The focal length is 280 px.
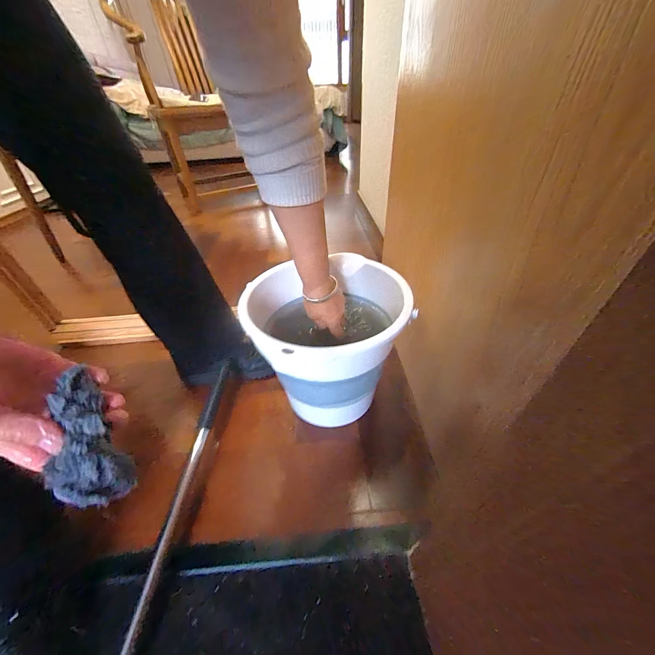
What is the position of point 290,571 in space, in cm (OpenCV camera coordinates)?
(-5.1, 33.2, 37.5)

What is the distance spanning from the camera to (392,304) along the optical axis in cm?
49.3

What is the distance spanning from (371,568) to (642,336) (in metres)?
0.429

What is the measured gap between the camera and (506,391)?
0.283 metres

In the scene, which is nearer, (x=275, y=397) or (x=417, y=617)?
(x=417, y=617)

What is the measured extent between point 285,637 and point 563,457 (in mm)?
376

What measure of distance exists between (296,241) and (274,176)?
8.8 centimetres

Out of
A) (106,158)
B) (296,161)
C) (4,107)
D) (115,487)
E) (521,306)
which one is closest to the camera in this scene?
(115,487)

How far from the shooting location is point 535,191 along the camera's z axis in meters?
0.205

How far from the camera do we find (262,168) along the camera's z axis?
30.6cm

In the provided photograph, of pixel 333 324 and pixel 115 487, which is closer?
pixel 115 487

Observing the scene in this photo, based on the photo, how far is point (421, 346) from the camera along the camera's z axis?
476 mm

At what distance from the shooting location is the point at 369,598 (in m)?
0.351

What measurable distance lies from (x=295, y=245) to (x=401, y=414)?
394 millimetres

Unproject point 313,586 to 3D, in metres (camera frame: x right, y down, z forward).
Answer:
(-0.019, 0.341, 0.362)

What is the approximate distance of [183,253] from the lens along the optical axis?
0.546m

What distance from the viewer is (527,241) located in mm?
212

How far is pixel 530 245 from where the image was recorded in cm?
20.8

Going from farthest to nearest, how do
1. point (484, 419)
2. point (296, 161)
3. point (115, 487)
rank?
point (484, 419), point (296, 161), point (115, 487)

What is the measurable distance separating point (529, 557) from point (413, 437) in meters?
0.224

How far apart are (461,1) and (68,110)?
54.3 centimetres

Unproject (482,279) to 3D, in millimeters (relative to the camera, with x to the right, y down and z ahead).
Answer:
(167, -51, 296)

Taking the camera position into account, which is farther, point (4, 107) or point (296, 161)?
point (4, 107)
